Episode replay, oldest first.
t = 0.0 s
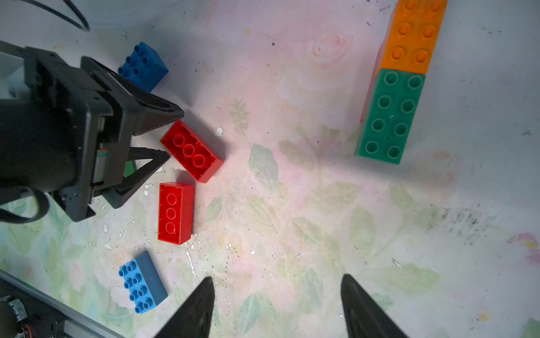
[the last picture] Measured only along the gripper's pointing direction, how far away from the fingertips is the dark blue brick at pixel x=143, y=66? 18.6 cm
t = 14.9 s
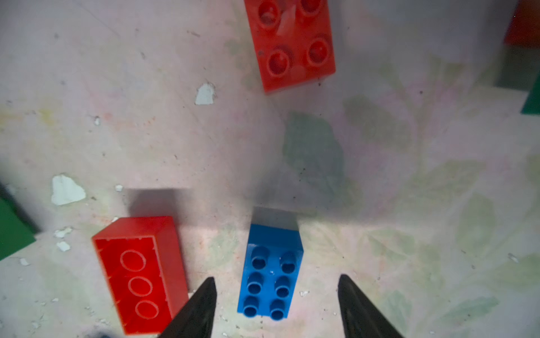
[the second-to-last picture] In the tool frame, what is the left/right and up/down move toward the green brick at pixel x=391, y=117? Right by 9.1 cm / up by 5.9 cm
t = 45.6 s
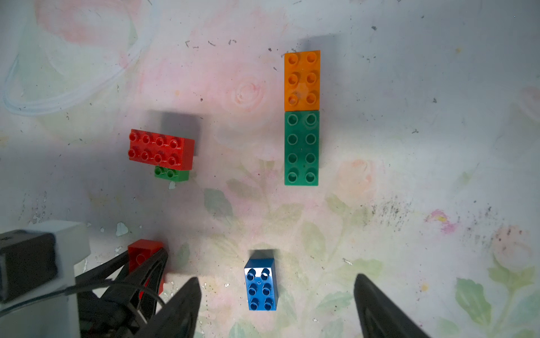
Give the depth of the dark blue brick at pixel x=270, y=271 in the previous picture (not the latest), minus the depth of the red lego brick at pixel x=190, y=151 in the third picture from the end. -9.6 cm
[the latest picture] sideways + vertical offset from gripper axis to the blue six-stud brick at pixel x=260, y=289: Left by 1.5 cm / down by 11.4 cm
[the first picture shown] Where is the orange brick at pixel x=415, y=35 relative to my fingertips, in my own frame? Right by 10.4 cm / up by 11.1 cm / forward by 10.6 cm
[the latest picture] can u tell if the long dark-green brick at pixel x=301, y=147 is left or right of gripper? Right
